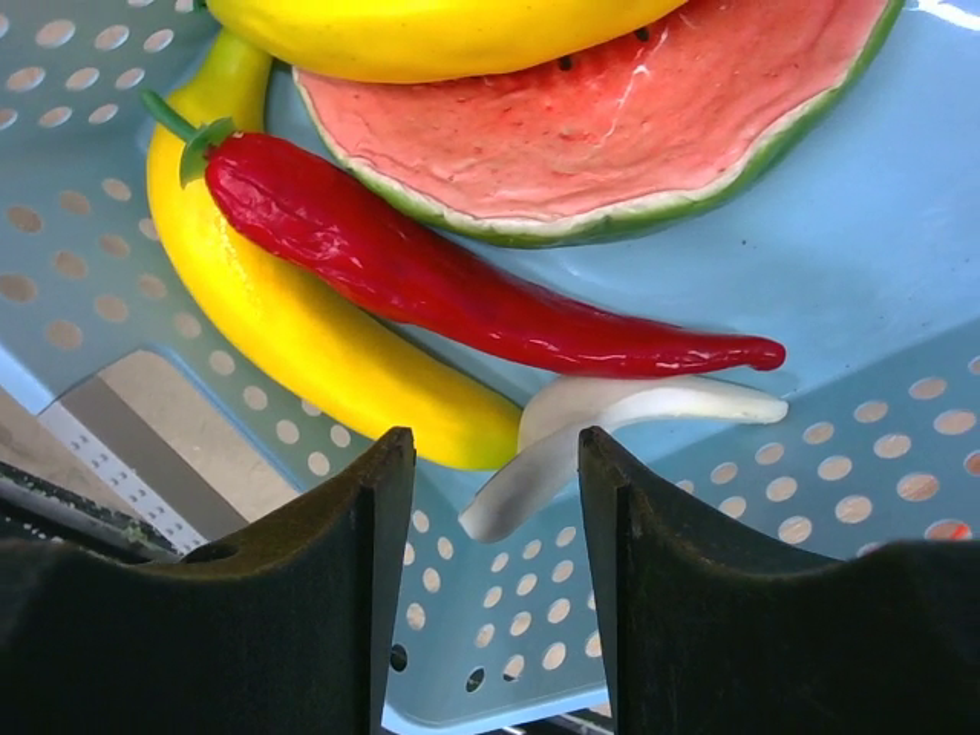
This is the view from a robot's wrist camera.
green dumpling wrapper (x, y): can't see any green dumpling wrapper
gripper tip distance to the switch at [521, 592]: no switch visible
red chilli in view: yes
